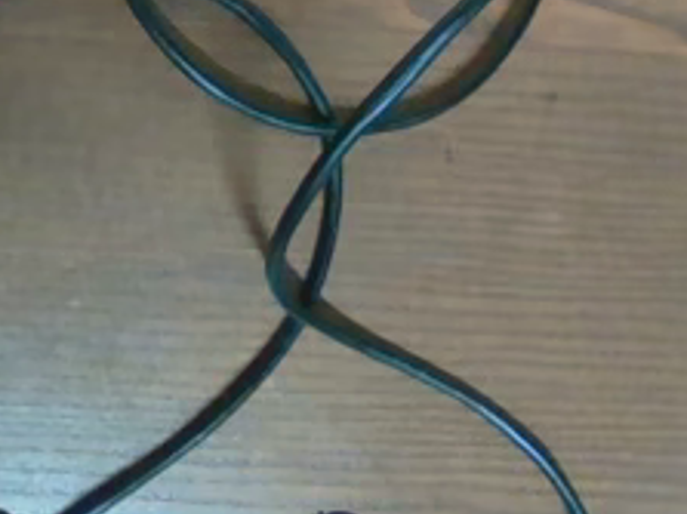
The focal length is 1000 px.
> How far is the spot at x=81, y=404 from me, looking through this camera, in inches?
Somewhere near 10.4 inches.
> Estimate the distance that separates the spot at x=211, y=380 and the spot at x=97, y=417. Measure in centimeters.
Straight line: 3.3 centimeters.
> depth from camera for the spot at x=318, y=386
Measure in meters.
0.288 meters from the camera.
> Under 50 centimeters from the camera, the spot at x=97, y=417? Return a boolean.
True
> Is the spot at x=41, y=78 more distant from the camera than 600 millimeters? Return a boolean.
False
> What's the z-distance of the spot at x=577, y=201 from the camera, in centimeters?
It's 31.8 centimeters away.
